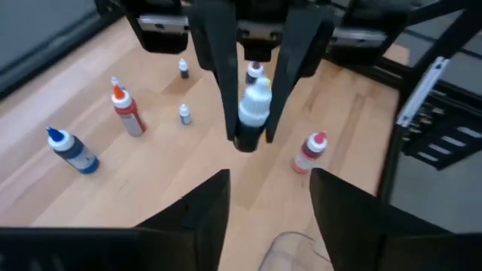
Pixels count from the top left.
Which side of the bottle at (69, 147) is its far side from the gripper, right or left, as the camera sees it?
A. left
B. right
Answer:
A
When painting this scene from back to front, would the white cap at (253, 110) be painted after the bottle at (69, 147)?
A. yes
B. no
Answer:
A
To crop the bottle at (69, 147) out of this picture while leaving the white cap at (253, 110) in, which edge, left or right, should the crop come from?
A. right
B. left
Answer:
B
Suppose someone insists the white cap at (253, 110) is not farther from the camera than the bottle at (69, 147). Are they wrong or right?
A. wrong
B. right
Answer:
B
